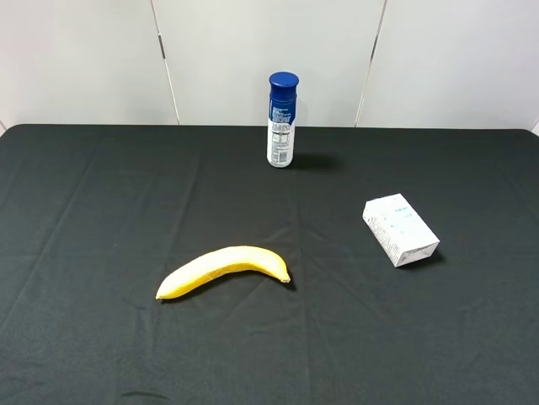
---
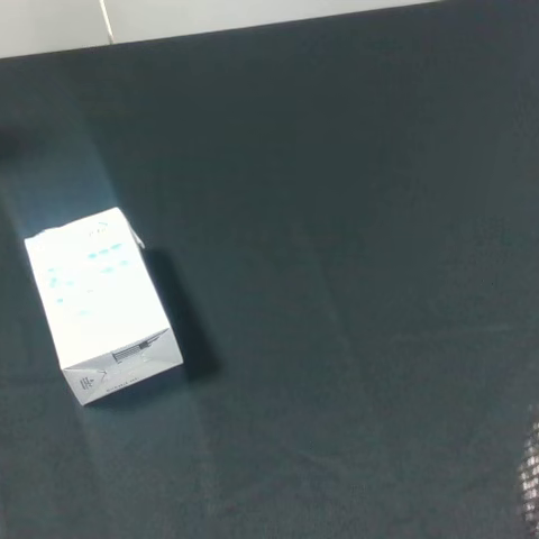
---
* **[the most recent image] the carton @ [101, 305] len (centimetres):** 10.7
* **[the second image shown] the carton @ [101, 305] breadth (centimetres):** 6.2
